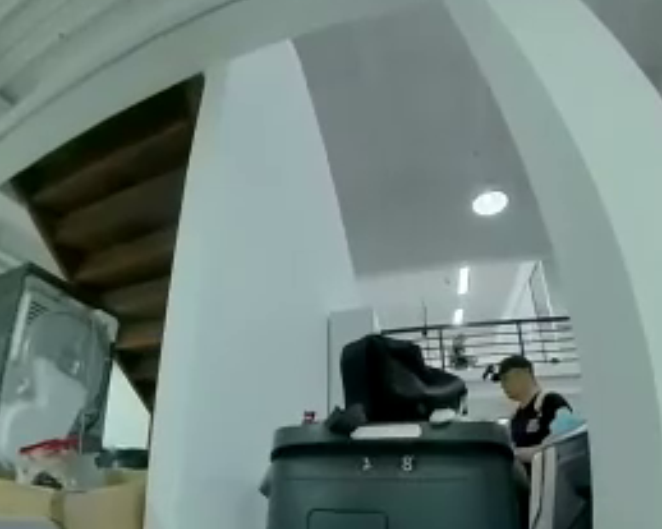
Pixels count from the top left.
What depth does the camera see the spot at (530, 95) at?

~74 cm.

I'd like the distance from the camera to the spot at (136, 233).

~206 cm.

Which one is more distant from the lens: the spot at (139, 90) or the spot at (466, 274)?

The spot at (466, 274).

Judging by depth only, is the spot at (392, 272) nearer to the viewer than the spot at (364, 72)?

No.

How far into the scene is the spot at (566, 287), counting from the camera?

~70 cm.

